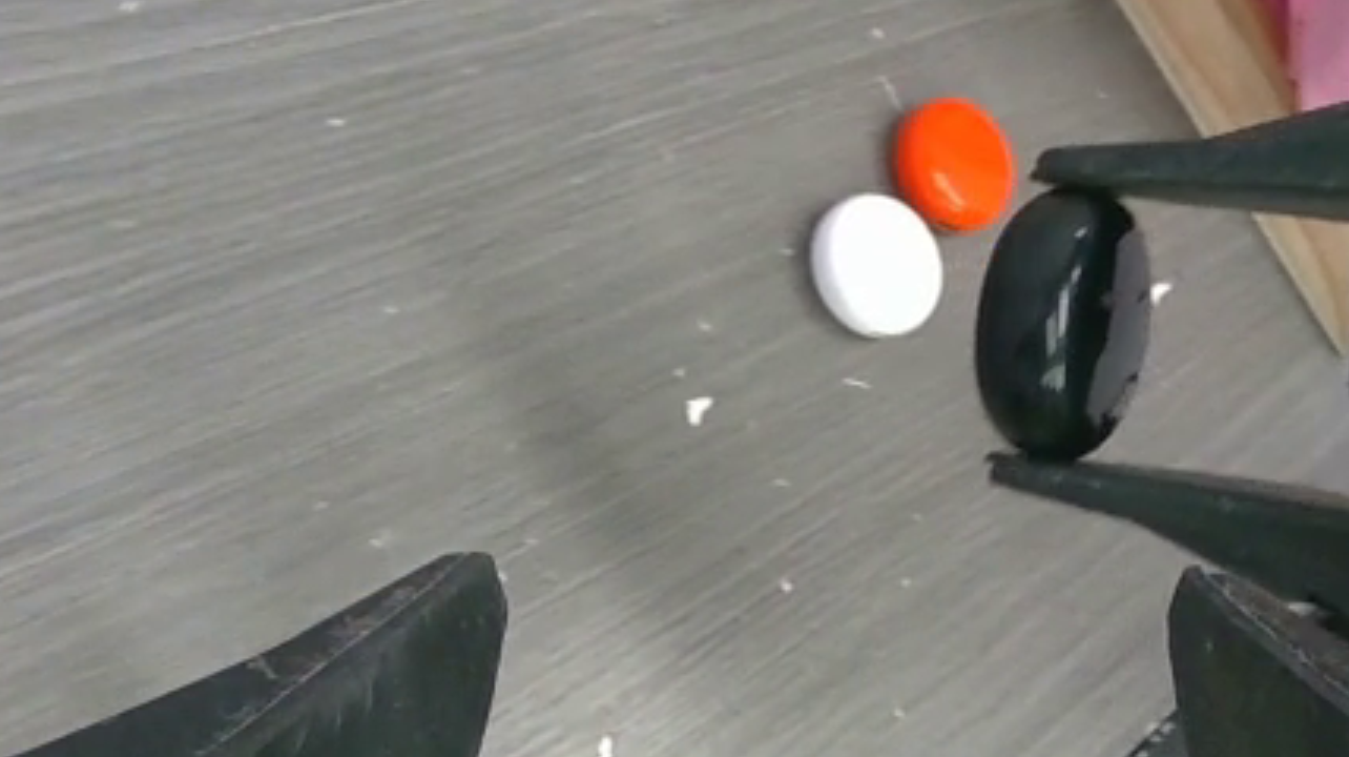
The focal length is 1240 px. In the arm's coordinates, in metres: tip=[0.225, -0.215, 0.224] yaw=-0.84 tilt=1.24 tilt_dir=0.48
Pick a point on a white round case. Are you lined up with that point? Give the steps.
White round case: pixel (877, 263)
Spot straight below the gripper: (342, 684)
Error right in the image ≈ 0.153 m
Error up in the image ≈ 0.148 m
Image right, in the arm's axes = (cos(yaw), sin(yaw)) = (cos(-0.84), sin(-0.84)) = (0.667, -0.745)
Image up, in the arm's axes = (-sin(yaw), cos(yaw)) = (0.745, 0.667)
Move = error right × image right + error up × image up = 0.153 × (0.667, -0.745) + 0.148 × (0.745, 0.667) = (0.212, -0.015) m
Target = tip + move = (0.225, -0.215) + (0.212, -0.015) = (0.437, -0.230) m
Length of the move = √(0.212² + (-0.015)²) = 0.213 m
Lined up (within 0.02 m)? 0.213 ≥ 0.02, so no
